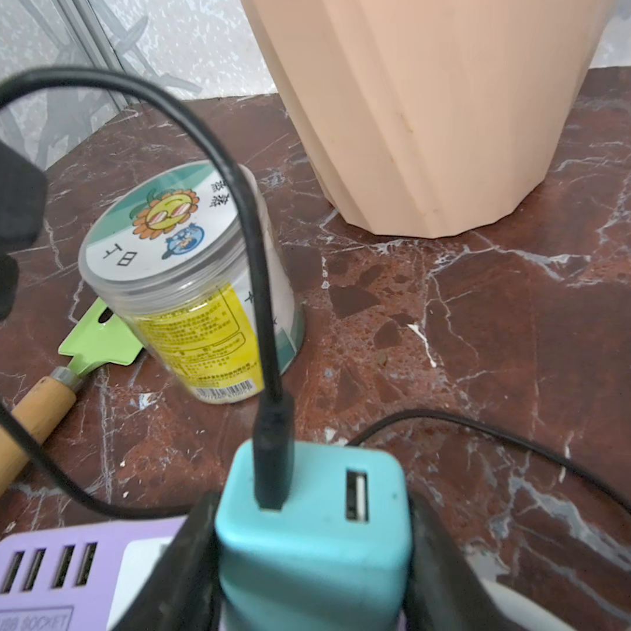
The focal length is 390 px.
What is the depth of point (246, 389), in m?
0.20
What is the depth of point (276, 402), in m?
0.08
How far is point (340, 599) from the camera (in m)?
0.08
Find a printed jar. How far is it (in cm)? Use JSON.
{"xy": [163, 252], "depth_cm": 15.5}
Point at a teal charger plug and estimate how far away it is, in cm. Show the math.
Pixel: (315, 561)
Endpoints: (217, 535), (411, 535)
Size in the image = 411 - 217 = 194 px
Physical size ≈ 3.8 cm
Distance from the camera = focal length * physical size / size in the image = 390 * 3.8 / 194 = 7.6 cm
